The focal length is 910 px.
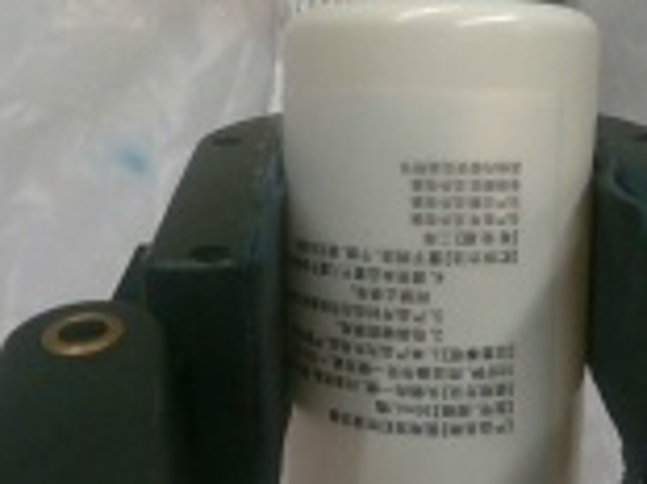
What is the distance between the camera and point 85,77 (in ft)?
0.702

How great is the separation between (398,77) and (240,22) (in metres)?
0.151

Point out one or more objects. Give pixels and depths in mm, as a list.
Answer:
- white plastic bottle (440, 315): 79 mm

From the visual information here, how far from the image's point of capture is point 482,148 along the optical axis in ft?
0.259

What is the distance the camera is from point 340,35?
0.264 ft

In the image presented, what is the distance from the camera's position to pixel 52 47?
0.217 m

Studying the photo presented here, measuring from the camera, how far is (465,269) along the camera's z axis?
0.078m

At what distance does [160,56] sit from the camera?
21.7 cm

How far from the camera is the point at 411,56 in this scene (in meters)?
0.079

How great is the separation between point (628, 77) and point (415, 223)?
16.2 cm

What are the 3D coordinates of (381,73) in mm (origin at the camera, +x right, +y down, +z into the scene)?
(5, -15, 79)

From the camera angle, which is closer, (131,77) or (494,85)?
(494,85)

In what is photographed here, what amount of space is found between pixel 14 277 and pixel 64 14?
0.070 meters

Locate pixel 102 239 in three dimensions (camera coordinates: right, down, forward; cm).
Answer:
(-4.6, 0.0, 19.4)

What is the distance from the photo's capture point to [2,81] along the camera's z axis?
212 mm
